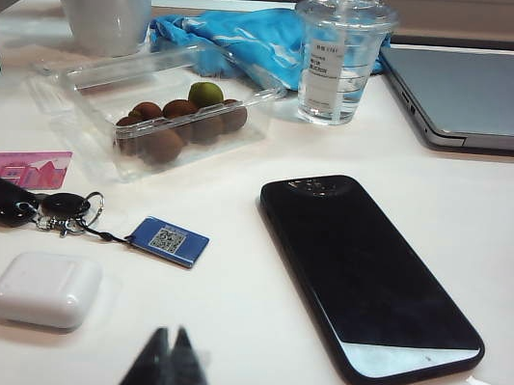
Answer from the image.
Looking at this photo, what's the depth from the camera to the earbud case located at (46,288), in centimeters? 24.0 centimeters.
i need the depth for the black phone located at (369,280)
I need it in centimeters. About 26.7 centimeters.
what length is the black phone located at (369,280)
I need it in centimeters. Around 16.3 centimeters long.
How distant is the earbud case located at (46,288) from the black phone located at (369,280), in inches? Best guess: 7.4 inches.
